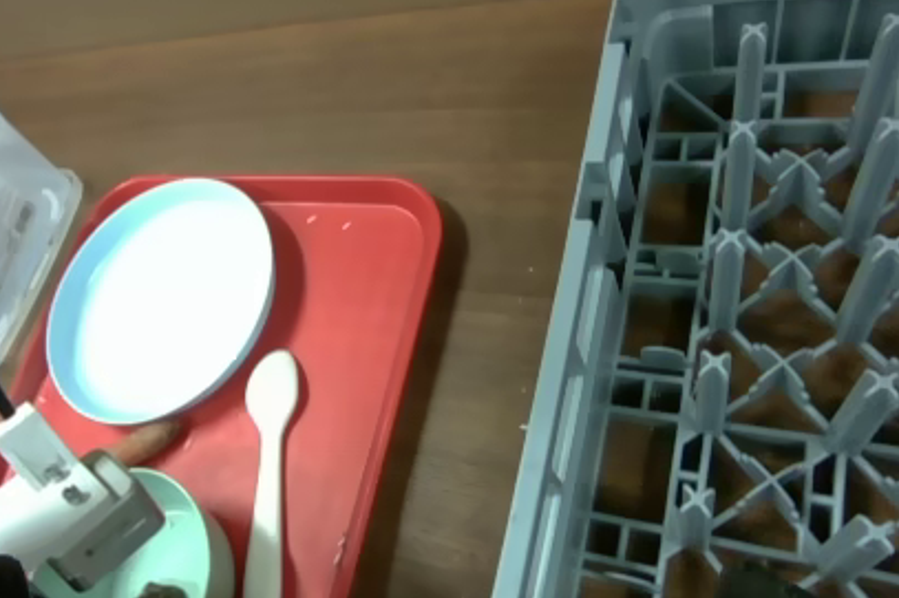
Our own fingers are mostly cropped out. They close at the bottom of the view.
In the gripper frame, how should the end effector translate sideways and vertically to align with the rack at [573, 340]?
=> 8.0 cm right, 5.1 cm down
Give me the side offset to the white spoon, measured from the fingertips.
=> 6.1 cm left
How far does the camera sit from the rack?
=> about 28.8 cm
